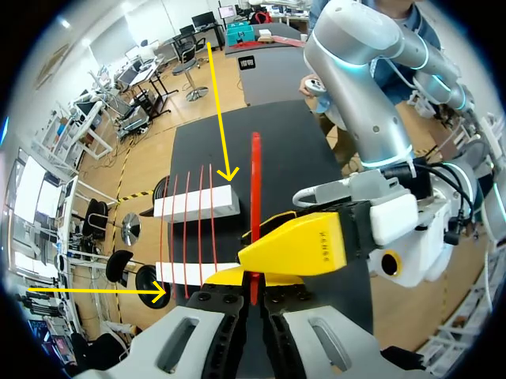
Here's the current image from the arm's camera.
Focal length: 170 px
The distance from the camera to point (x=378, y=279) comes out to 1001 mm.
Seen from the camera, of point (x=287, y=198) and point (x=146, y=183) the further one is point (x=146, y=183).
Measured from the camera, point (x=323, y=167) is 592 mm away.
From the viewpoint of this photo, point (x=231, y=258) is 515 mm away.
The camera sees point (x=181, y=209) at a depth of 479 mm.
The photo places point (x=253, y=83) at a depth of 1502 mm.
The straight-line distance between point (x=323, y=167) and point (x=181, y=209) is 517 mm.
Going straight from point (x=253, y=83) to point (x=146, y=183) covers 1635 mm.
